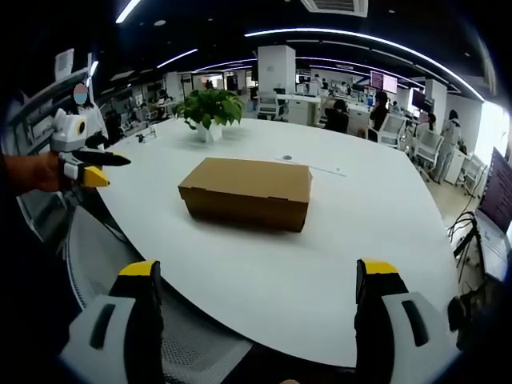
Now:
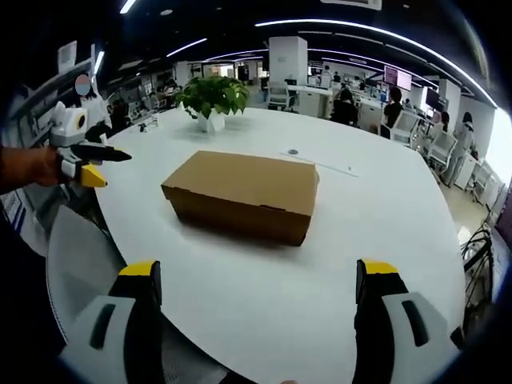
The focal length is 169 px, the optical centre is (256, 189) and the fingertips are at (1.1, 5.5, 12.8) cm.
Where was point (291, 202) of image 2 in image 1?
[292, 194]
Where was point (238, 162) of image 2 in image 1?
[244, 166]
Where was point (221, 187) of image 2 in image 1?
[231, 185]
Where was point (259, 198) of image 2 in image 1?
[264, 192]
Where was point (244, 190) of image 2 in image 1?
[250, 186]
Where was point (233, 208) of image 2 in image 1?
[242, 202]
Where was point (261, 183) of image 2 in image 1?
[265, 181]
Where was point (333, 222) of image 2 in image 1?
[327, 215]
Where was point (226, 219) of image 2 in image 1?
[236, 212]
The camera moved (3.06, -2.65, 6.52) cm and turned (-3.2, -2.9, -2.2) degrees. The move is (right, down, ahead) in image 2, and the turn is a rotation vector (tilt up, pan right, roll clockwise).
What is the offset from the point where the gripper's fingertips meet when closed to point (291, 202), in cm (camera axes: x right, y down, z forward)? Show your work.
Same point in image 1: (292, 194)
Lens distortion: small
Corrected for the turn = (292, 194) rotated by (3.2, 2.9, 2.2) degrees = (301, 186)
Disparity in y = 186 - 202 = -16 px
Pixels from centre = 186 - 189 = -3 px
Depth = (focal length * move down - pixels from centre * move ahead) / disparity = (169 * (-2.65) - (-3) * 6.52) / (-16) = (-447.85 - (-19.56)) / (-16) = -428.29 / (-16) = 26.8 cm
Right of the camera ~ 5.7 cm
Down from the camera ~ 2.0 cm
From the fingertips = (right, down, depth) - fingertips = (5.7, 2.0, 26.8) - (1.1, 5.5, 12.8) = (4.6, -3.5, 14.0) cm
Between the fingers? no
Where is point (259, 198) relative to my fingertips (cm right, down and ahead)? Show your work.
Same point in image 1: (264, 192)
Lens distortion: small
Corrected for the turn = (264, 192) rotated by (3.2, 2.9, 2.2) degrees = (273, 183)
Disparity in y = 183 - 198 = -15 px
Pixels from centre = 183 - 189 = -6 px
Depth = (focal length * move down - pixels from centre * move ahead) / disparity = (169 * (-2.65) - (-6) * 6.52) / (-15) = (-447.85 - (-39.12)) / (-15) = -408.73 / (-15) = 27.2 cm
Right of the camera = (x - centre x) * depth / focal length = (259 - 256) * 27.2 / 169 = 0.5 cm
Down from the camera = (y - centre y) * depth / focal length = (198 - 189) * 27.2 / 169 = 1.4 cm
From the fingertips = (right, down, depth) - fingertips = (0.5, 1.4, 27.2) - (1.1, 5.5, 12.8) = (-0.6, -4.1, 14.4) cm
Between the fingers? no
